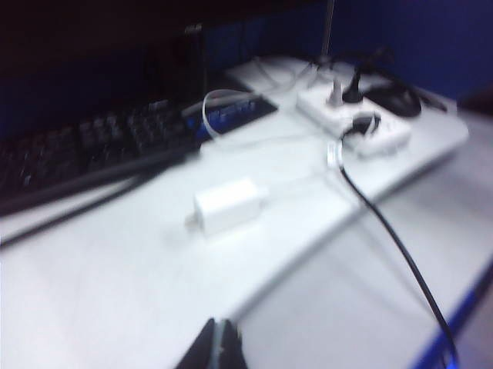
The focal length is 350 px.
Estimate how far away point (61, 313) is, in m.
0.322
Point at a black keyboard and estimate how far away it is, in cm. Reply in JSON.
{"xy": [51, 164], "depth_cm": 44.4}
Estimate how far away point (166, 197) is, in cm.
44.4
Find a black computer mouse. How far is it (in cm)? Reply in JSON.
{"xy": [394, 98], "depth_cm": 59.6}
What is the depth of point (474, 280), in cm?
41.4
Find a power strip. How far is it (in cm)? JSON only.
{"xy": [393, 134], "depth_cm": 51.0}
